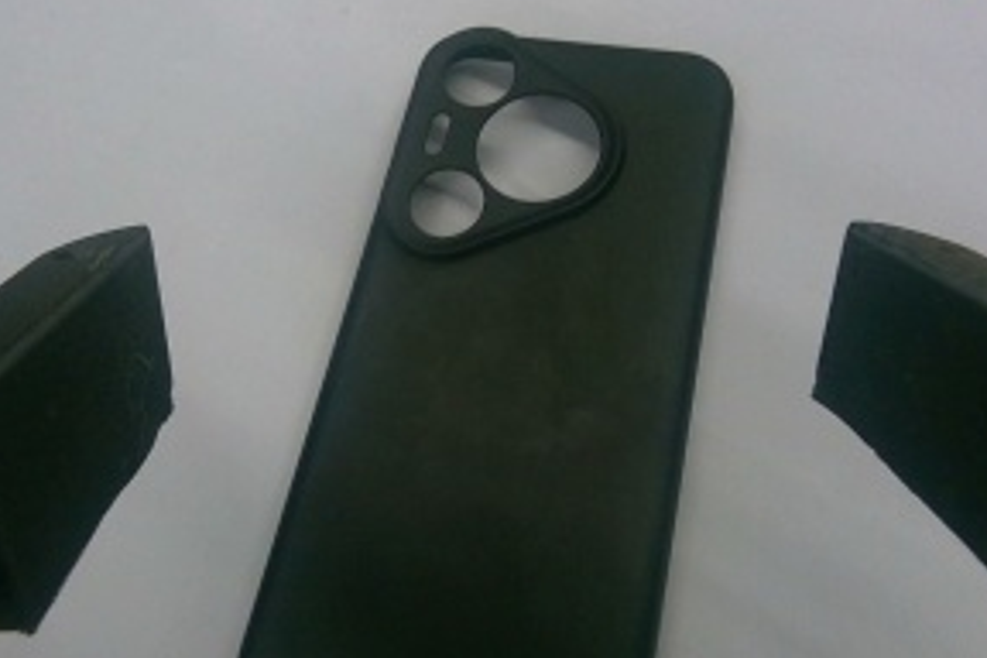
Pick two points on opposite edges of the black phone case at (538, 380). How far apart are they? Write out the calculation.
Physical size: about 7.6 cm
Endpoints: (334, 350), (687, 402)
Size in the image = sqrt((687 - 334)^2 + (402 - 350)^2) = 357 px
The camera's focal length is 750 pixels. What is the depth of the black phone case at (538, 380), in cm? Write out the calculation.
Distance = focal length * physical size / size in the image = 750 * 7.6 / 357 = 16.0 cm
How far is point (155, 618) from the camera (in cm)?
16.1
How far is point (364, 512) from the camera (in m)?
0.153
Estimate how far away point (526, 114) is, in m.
0.184
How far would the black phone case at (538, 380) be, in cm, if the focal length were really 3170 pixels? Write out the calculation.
Distance = focal length * physical size / size in the image = 3170 * 7.6 / 357 = 67.5 cm
